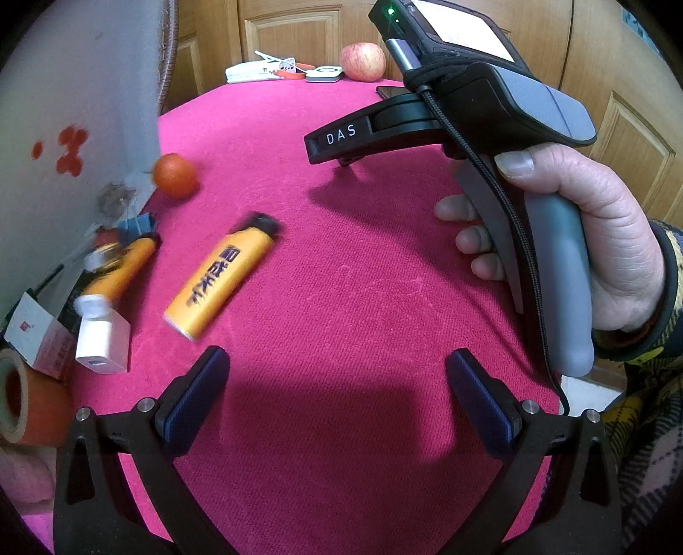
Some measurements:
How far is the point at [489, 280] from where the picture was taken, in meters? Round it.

0.14 meters

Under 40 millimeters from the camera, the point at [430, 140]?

no

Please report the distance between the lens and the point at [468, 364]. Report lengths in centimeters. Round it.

9 centimeters

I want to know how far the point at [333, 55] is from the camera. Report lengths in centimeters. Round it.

40 centimeters

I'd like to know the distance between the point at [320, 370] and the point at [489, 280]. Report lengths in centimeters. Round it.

11 centimeters

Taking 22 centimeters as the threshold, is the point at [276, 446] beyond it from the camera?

no

